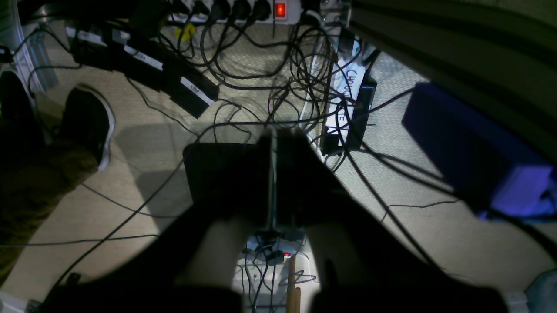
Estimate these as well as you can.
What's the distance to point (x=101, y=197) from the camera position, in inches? 36.6 in.
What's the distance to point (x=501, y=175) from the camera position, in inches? 4.8 in.
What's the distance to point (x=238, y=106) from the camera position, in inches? 26.7 in.
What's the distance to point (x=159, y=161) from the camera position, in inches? 32.2 in.
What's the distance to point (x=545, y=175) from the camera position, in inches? 4.5 in.
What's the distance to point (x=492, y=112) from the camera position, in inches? 5.6 in.
